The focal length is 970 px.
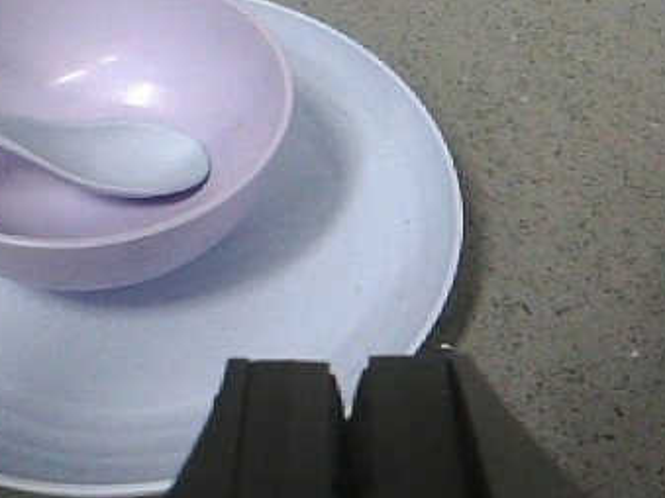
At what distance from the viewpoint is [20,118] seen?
0.335 meters

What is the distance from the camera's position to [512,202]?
1.247 feet

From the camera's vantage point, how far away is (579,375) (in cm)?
33.4

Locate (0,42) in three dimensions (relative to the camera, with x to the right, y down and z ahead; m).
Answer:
(-0.120, -0.075, 0.352)

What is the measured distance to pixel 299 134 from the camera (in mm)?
382

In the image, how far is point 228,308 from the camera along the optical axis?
332mm

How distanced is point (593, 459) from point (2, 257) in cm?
19.0

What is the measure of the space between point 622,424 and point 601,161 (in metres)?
0.121

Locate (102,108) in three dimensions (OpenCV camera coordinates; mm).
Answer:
(-88, -54, 373)

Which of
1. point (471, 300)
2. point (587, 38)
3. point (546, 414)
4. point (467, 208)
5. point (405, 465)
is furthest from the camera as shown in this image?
point (587, 38)

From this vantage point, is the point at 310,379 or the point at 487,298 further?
the point at 487,298

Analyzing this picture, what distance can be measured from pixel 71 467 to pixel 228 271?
0.089 metres

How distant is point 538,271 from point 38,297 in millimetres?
176

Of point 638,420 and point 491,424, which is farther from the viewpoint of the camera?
point 638,420

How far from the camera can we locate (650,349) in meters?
0.343

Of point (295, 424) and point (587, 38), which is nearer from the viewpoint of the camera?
point (295, 424)

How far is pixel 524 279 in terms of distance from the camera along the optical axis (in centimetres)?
35.7

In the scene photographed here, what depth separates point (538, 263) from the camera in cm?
36.2

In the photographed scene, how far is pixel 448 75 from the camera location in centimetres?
42.6

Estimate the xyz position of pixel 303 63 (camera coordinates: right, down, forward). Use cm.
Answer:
(-1.2, -7.6, 39.4)

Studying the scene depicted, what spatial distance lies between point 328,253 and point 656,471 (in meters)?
0.129

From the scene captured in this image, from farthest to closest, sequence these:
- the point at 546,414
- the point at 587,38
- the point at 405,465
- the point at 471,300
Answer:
the point at 587,38 > the point at 471,300 > the point at 546,414 > the point at 405,465

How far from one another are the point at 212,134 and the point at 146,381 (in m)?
0.101
